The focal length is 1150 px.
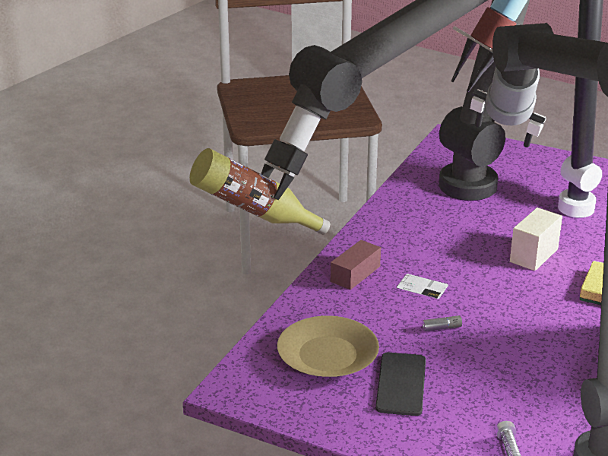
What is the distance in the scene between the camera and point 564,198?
95.51 inches

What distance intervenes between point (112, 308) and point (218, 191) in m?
1.271

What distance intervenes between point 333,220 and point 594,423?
208.7 cm

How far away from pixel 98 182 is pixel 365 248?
1.924m

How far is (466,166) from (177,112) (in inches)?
85.05

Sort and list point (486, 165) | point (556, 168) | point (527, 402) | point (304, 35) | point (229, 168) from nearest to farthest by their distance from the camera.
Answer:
point (527, 402) → point (229, 168) → point (486, 165) → point (556, 168) → point (304, 35)

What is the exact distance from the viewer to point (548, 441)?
1.821 meters

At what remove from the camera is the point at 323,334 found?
205.9 cm

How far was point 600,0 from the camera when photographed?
2.179 metres

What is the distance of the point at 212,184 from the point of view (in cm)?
211.7

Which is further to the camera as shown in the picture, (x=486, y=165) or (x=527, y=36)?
(x=486, y=165)

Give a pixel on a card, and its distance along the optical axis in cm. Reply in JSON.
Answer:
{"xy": [422, 286], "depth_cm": 220.1}

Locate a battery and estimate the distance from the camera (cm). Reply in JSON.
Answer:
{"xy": [441, 323], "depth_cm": 206.9}

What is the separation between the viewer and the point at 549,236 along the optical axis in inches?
88.81

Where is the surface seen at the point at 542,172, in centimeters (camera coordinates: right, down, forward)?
(54.1, -12.7, 260.3)

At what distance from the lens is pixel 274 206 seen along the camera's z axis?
7.153 ft

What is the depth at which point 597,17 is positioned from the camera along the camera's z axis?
2196mm

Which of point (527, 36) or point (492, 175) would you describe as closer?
point (527, 36)

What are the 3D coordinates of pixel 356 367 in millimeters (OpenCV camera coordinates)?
(90, 238, 1961)
